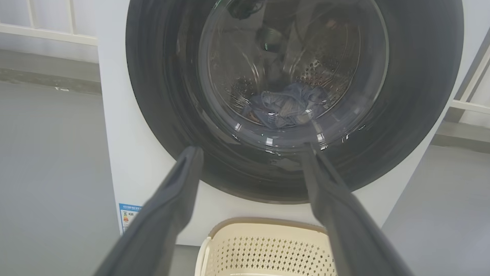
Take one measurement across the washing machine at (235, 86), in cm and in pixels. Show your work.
True size ≈ 55.0 cm
Edge pixels: (102, 86), (457, 86)
Size in the image = 457 − 102 = 355 px
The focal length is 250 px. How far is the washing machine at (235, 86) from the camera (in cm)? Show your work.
Distance from the camera = focal length × true size ÷ size in the image = 250 × 55.0 ÷ 355 = 38.7 cm
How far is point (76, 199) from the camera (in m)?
0.65
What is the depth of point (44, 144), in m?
0.81
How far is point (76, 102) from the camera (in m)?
1.06
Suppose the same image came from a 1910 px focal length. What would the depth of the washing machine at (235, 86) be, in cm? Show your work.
Distance from the camera = focal length × true size ÷ size in the image = 1910 × 55.0 ÷ 355 = 295.9 cm
